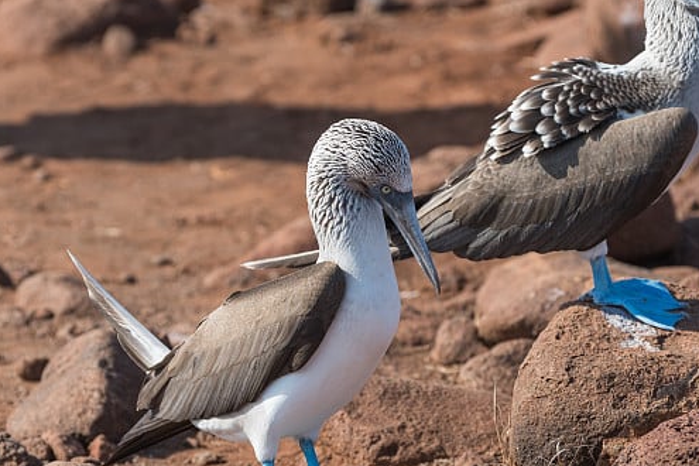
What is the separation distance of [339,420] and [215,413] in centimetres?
279

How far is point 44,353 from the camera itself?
1608 centimetres

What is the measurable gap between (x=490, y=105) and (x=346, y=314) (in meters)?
14.0

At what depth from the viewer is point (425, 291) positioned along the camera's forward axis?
17382 millimetres

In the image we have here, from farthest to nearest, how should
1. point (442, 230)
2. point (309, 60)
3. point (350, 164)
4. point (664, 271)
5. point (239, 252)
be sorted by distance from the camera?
point (309, 60) > point (239, 252) > point (664, 271) > point (442, 230) > point (350, 164)

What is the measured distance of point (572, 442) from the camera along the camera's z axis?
10.7 metres

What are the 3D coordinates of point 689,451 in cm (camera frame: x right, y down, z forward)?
(107, 69, 934)

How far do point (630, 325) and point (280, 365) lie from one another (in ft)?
5.03

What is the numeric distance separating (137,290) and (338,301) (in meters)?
8.07

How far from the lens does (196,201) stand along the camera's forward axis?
21.4m

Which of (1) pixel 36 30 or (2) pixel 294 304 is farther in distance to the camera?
(1) pixel 36 30

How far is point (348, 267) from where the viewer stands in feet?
33.3

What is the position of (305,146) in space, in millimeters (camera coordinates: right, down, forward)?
(-341, -677, 23201)

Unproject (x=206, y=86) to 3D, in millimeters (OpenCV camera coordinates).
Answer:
(-1231, -1261, 25717)

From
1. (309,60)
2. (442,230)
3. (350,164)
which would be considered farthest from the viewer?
(309,60)

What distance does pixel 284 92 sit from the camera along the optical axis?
2523cm

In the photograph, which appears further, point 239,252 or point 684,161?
point 239,252

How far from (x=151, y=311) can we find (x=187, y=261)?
69.3 inches

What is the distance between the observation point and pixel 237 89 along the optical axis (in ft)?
83.8

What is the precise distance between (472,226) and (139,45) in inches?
620

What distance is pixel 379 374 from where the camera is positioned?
47.7 ft

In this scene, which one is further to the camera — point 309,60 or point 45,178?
point 309,60

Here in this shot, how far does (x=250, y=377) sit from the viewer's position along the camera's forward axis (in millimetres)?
10333
